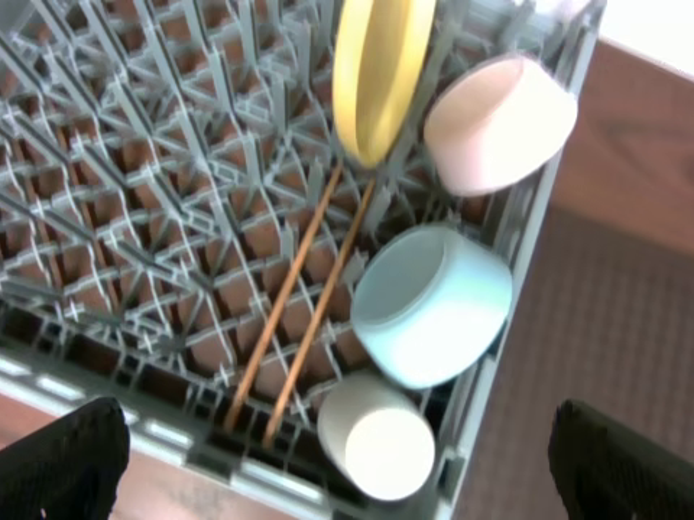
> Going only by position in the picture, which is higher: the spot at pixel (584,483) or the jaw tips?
The jaw tips are higher in the picture.
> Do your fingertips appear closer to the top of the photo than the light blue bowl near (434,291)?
No.
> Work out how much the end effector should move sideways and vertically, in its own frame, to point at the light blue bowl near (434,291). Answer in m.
Shift 0.062 meters right and 0.072 meters down.
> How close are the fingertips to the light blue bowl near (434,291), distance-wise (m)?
0.205 meters, roughly.
